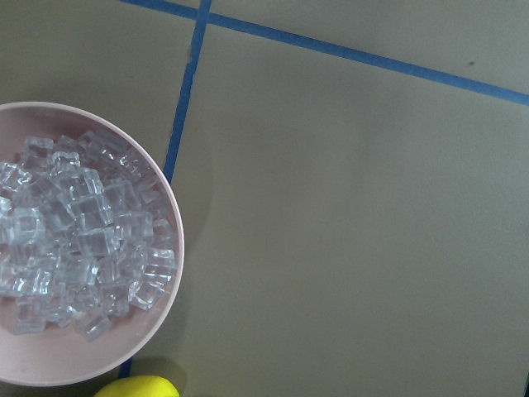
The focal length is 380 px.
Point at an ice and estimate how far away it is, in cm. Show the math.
Position in the image: (28, 322)
Endpoints: (15, 315), (40, 315)
Span in the image = 40 − 15 = 25 px
True span ≈ 2.1 cm
Depth = focal length × true span / span in the image = 380 × 2.1 / 25 = 31.9 cm
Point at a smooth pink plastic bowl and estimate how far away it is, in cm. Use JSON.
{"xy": [54, 357], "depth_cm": 30.2}
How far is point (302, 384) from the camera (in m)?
0.383
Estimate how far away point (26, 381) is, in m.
0.274
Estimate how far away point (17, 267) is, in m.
0.304
